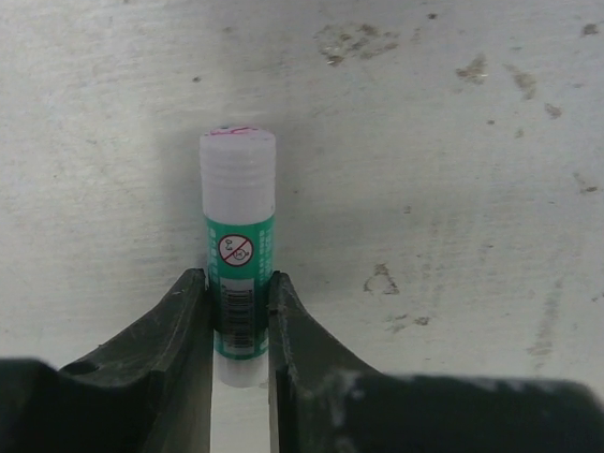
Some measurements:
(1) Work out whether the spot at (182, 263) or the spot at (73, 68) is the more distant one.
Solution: the spot at (182, 263)
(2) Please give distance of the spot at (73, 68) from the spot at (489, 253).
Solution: 14.4 cm
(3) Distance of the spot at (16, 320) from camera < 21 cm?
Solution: yes
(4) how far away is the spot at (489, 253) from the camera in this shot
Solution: 16.6 cm
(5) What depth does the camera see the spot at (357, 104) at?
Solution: 13.7 cm
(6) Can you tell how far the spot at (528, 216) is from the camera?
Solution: 16.1 cm
